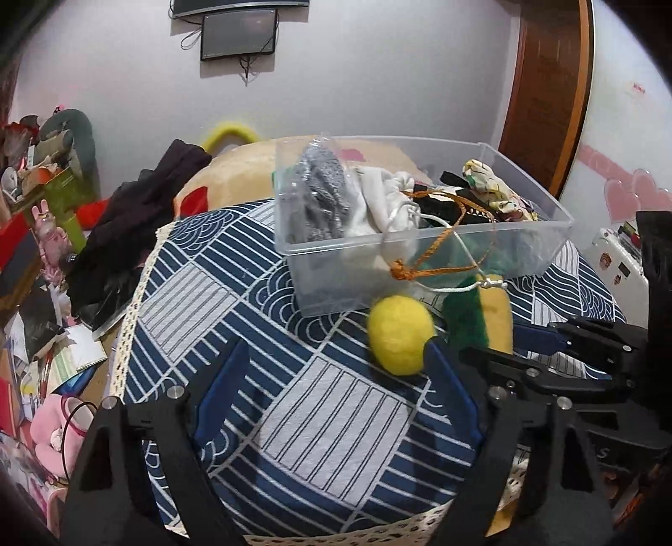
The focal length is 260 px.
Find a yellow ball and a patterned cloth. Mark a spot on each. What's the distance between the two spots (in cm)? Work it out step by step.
Yellow ball: at (400, 325), depth ≈ 13.1 cm
Patterned cloth: at (325, 444), depth ≈ 12.1 cm
Offset in the image plane ≈ 7.9 cm
Depth offset = 13.1 - 12.1 = 1.0 cm
Straight-line distance = √(offset in the image plane² + depth offset²) = √(7.9² + 1.0²) = 8.0 cm
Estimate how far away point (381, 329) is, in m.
0.135
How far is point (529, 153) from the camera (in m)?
1.478
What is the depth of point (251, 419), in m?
0.128
